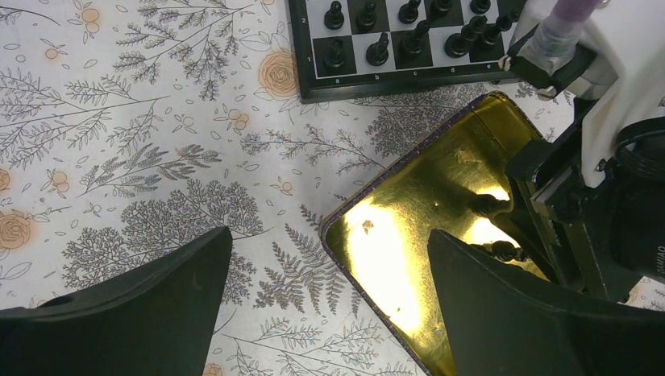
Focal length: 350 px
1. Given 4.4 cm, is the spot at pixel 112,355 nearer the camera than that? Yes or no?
No.
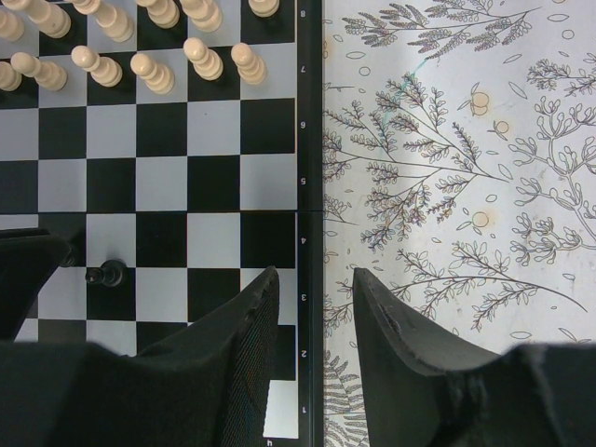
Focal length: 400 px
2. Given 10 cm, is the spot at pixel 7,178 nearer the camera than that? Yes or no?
No.
